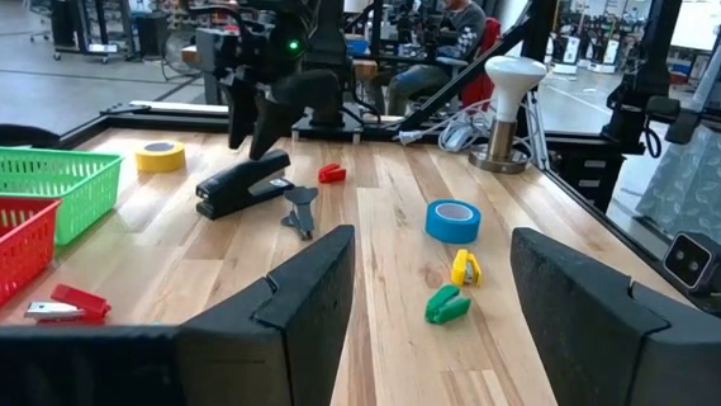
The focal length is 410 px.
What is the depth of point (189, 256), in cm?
38.7
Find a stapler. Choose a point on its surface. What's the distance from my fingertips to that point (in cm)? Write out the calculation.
Where the fingertips would meet: pixel (436, 254), depth: about 11.0 cm
Stapler: pixel (243, 184), depth: about 47.1 cm
Forward = object depth - fingertip depth = 47.1 - 11.0 = 36.1 cm
Right of the fingertips: about -18.8 cm
Down from the fingertips: about -1.7 cm
Total distance = sqrt(forward^2 + right^2 + down^2) = sqrt(36.1^2 + (-18.8)^2 + (-1.7)^2) = 40.7 cm
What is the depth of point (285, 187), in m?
0.526
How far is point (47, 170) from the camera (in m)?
0.454
